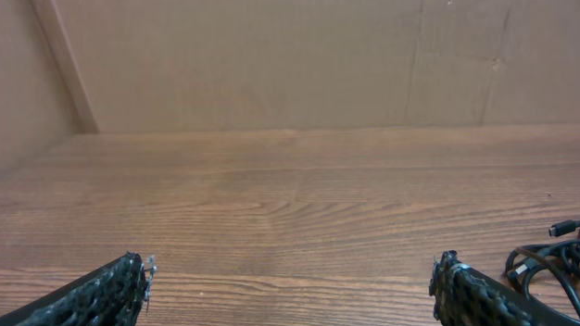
[request] Give me the direct distance from the spot at pixel (423, 181) to the brown cardboard wall located at (273, 61). No need to be exact.
[reply] That's roughly 34 cm.
[request] Give me the direct distance from the spot at pixel (198, 166) to the spot at pixel (504, 65). No need to be exact.
[reply] That's roughly 57 cm.
[request] Give me the direct distance from the spot at pixel (73, 119) to the spot at pixel (550, 53). No need to be exact.
[reply] That's roughly 95 cm.
[request] Give me the direct distance from the spot at pixel (214, 266) to the spot at pixel (561, 296). No need to be exact.
[reply] That's roughly 32 cm.
[request] Which of the two, the spot at pixel (214, 266) or the brown cardboard wall located at (273, 61), is further from the camera?
[reply] The farther one is the brown cardboard wall located at (273, 61).
[request] Is the spot at pixel (73, 119) nearer the camera than the spot at pixel (550, 53) is? Return a boolean.
[reply] False
[request] How far does the camera sit from the spot at pixel (504, 65)? No need to be exact.
[reply] It's 53 cm away.
